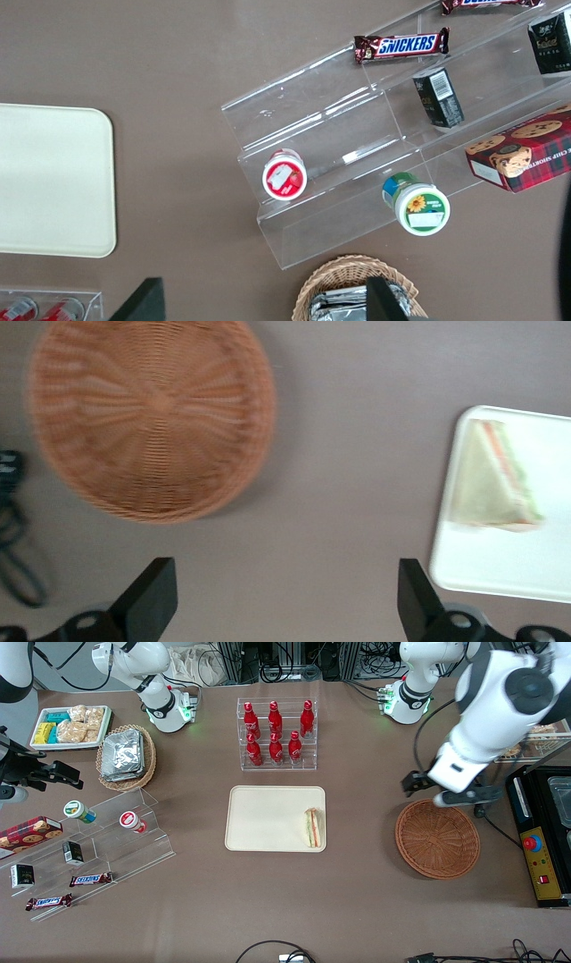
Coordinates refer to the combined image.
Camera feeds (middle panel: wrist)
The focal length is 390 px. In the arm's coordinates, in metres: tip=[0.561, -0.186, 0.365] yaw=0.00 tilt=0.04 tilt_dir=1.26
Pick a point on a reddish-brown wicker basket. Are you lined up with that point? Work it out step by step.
Reddish-brown wicker basket: pixel (151, 400)
Where the gripper would land: (304, 445)
Gap right in the picture ≈ -0.199 m
Gap up in the picture ≈ 0.063 m
Picture right, in the arm's axes = (cos(yaw), sin(yaw)) = (cos(0.00), sin(0.00)) = (1.000, 0.000)
Picture up, in the arm's axes = (-sin(yaw), cos(yaw)) = (0.000, 1.000)
Move = gap right × picture right + gap up × picture up = -0.199 × (1.000, 0.000) + 0.063 × (0.000, 1.000) = (-0.199, 0.063) m
Goal = tip + move = (0.561, -0.186) + (-0.199, 0.063) = (0.362, -0.123) m
Distance to move = √((-0.199)² + 0.063²) = 0.209 m
Lined up (within 0.02 m)? 0.209 ≥ 0.02, so no
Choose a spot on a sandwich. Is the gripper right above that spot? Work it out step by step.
Sandwich: pixel (500, 478)
Where the gripper would land: (304, 445)
Gap right in the picture ≈ 0.237 m
Gap up in the picture ≈ -0.035 m
Picture right, in the arm's axes = (cos(yaw), sin(yaw)) = (cos(0.00), sin(0.00)) = (1.000, 0.000)
Picture up, in the arm's axes = (-sin(yaw), cos(yaw)) = (0.000, 1.000)
Move = gap right × picture right + gap up × picture up = 0.237 × (1.000, 0.000) + (-0.035) × (0.000, 1.000) = (0.237, -0.035) m
Goal = tip + move = (0.561, -0.186) + (0.237, -0.035) = (0.798, -0.221) m
Distance to move = √(0.237² + (-0.035)²) = 0.240 m
Lined up (within 0.02 m)? 0.240 ≥ 0.02, so no
